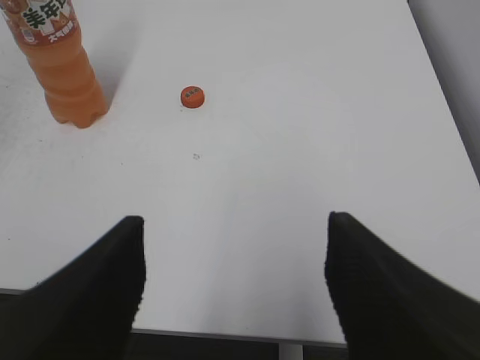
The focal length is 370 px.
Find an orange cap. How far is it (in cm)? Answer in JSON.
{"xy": [192, 97], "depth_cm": 44.7}
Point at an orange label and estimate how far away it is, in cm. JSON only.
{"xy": [39, 22], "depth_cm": 31.1}
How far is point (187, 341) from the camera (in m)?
0.320
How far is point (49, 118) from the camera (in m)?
0.426
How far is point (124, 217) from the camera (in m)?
0.363
